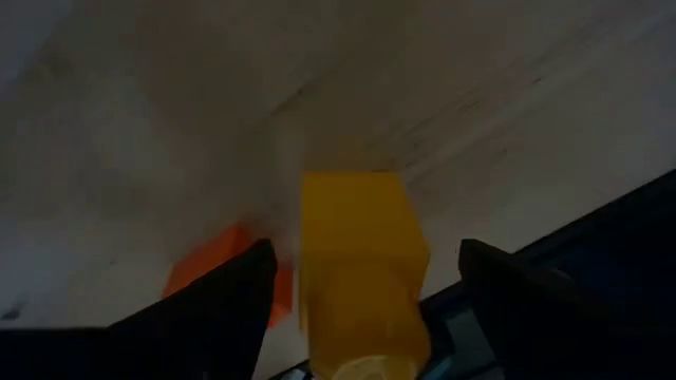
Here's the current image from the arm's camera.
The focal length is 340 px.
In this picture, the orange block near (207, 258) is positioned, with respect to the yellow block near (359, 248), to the left.
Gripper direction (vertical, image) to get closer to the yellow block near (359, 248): up.
